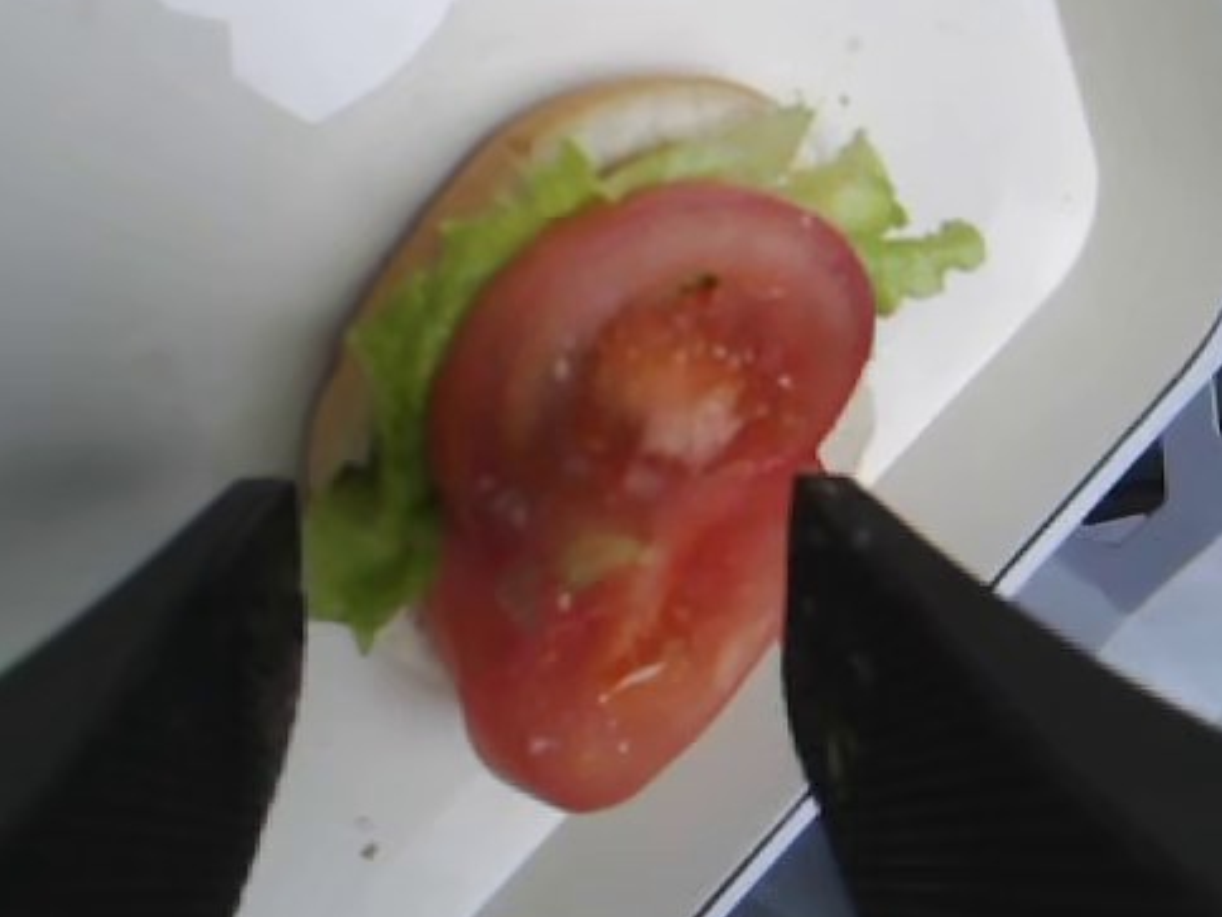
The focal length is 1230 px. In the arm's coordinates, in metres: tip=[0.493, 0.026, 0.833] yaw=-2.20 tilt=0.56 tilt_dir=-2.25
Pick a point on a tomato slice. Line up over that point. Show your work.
Tomato slice: at (647, 468)
Where the gripper would land: (449, 474)
Gap right in the image: about 0.024 m
Gap up in the image: about -0.005 m
Image right, in the arm's axes = (cos(yaw), sin(yaw)) = (cos(-2.20), sin(-2.20)) = (-0.589, -0.808)
Image up, in the arm's axes = (-sin(yaw), cos(yaw)) = (0.808, -0.589)
Move = gap right * image right + gap up * image up = 0.024 * (-0.589, -0.808) + (-0.005) * (0.808, -0.589) = (-0.018, -0.016) m
Goal = tip + move = (0.493, 0.026) + (-0.018, -0.016) = (0.475, 0.010) m
Distance to move = sqrt((-0.018)^2 + (-0.016)^2) = 0.024 m
Lined up before moving (within 0.02 m)? 0.024 >= 0.02, so no
